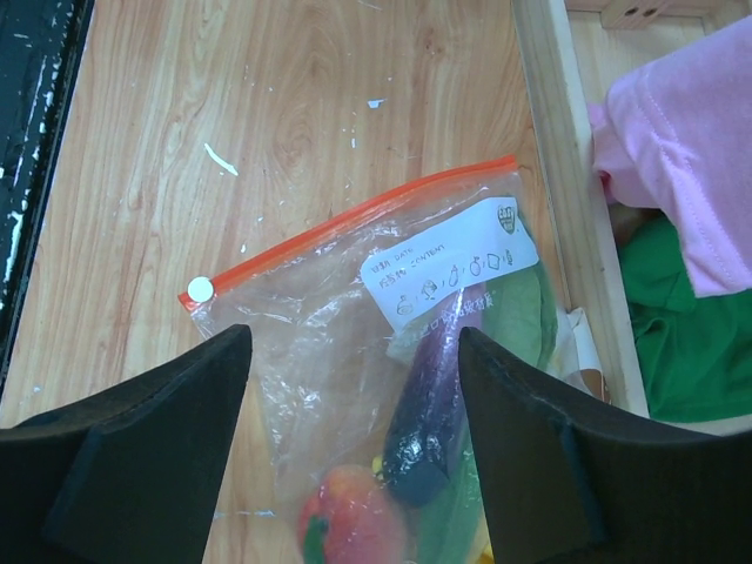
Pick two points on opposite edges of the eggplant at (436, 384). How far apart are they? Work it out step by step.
Physical size ≈ 12.6 cm
Edge pixels: (411, 505), (457, 291)
Size in the image = √((457 - 411)² + (505 - 291)²) = 219 px
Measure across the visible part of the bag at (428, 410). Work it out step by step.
Physical size ≈ 22.2 cm
Edge pixels: (341, 215), (486, 539)
Size in the image = √((486 - 341)² + (539 - 215)²) = 355 px
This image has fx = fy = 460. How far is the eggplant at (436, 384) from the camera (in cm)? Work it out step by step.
Depth = focal length · physical size / size in the image = 460 · 12.6 / 219 = 26.5 cm
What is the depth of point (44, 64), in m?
0.333
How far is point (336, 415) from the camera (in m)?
0.340
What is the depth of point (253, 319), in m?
0.322
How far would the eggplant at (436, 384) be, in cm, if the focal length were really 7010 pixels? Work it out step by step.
Depth = focal length · physical size / size in the image = 7010 · 12.6 / 219 = 403.3 cm
